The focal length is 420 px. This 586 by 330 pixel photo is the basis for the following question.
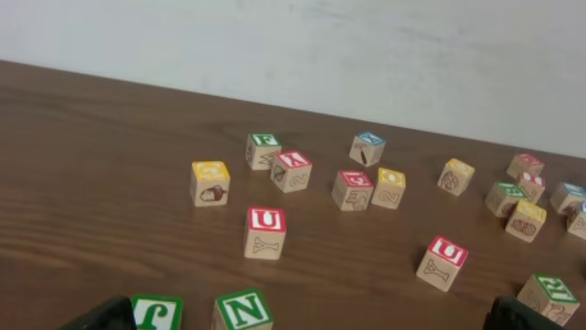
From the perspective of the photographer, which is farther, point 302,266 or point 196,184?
point 196,184

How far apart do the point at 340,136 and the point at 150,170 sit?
264 mm

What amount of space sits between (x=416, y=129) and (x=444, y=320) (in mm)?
380

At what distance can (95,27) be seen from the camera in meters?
0.556

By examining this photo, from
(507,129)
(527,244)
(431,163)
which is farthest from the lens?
(507,129)

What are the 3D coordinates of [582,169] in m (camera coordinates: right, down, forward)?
(0.473, 0.007, 0.656)

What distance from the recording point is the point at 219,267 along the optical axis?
1.072 ft

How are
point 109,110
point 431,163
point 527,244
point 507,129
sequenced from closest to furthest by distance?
1. point 527,244
2. point 109,110
3. point 431,163
4. point 507,129

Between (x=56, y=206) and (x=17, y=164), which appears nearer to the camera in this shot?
(x=56, y=206)

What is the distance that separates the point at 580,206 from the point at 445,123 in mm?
233

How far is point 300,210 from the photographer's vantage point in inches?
16.20

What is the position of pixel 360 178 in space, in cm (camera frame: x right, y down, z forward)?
(6.9, 1.4, 42.4)

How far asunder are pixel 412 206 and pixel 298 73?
25.9 cm

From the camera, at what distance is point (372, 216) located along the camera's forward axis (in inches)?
16.80

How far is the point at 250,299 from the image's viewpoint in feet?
0.879

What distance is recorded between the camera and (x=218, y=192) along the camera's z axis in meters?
0.384

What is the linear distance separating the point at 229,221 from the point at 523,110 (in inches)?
20.50

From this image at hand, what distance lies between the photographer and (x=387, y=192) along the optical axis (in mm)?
435

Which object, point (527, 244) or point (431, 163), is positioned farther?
point (431, 163)

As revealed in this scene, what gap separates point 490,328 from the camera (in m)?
0.089

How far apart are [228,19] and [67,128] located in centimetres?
24.3

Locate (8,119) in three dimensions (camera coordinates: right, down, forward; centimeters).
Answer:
(-30.1, -4.8, 44.9)

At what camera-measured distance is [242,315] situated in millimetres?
256
